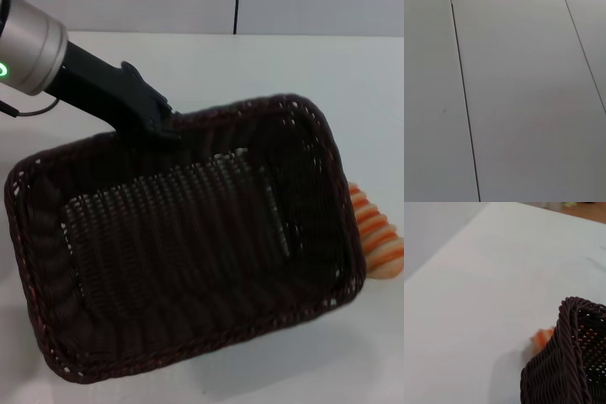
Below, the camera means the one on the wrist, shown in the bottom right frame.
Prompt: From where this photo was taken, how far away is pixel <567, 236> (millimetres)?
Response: Looks like 742 millimetres.

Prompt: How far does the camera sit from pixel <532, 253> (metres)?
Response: Roughly 0.676 metres.

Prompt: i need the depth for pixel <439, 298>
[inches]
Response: Somewhere near 21.7 inches.

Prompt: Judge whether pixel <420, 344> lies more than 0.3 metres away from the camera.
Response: yep

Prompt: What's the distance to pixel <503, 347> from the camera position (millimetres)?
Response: Approximately 468 millimetres.

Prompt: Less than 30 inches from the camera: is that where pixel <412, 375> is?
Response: yep

